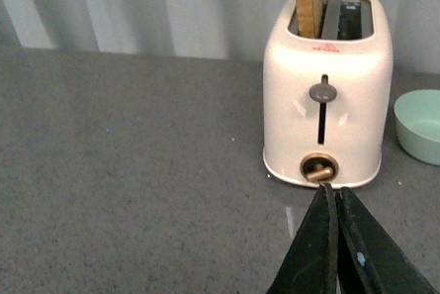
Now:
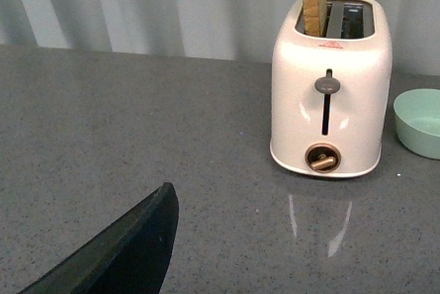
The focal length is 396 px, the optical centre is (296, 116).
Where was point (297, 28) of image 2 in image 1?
[290, 29]
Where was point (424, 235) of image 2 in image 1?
[428, 251]
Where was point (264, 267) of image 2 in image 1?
[256, 291]
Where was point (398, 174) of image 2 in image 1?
[400, 183]
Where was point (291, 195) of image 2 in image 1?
[285, 208]
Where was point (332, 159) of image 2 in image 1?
[329, 170]
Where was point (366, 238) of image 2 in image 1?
hidden
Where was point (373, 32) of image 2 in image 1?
[371, 32]
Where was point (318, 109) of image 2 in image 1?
[314, 117]
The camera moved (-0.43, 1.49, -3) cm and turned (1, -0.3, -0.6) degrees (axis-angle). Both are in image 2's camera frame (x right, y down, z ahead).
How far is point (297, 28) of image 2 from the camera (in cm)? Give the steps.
Match in image 1: (290, 29)
Lens distortion: small
Without the rotation = (290, 29) rotated by (-1, 0.3, 0.6) degrees = (293, 36)
Disparity in y = 36 − 28 = 8 px, too small to triangulate
Estimated depth ≈ 43.4 cm
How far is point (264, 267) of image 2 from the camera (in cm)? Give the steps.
Match in image 1: (256, 291)
Lens distortion: small
Without the rotation = (256, 291) rotated by (-1, 0.3, 0.6) degrees = (256, 299)
Disparity in y = 299 − 267 = 32 px
Pixels from centre = 299 − 116 = 183 px
Depth = (focal length × move down − pixels from centre × move ahead) / disparity = (396 × 1.49 − 183 × (-3)) / 32 = (590.04 − (-549)) / 32 = 1139.04 / 32 = 35.6 cm
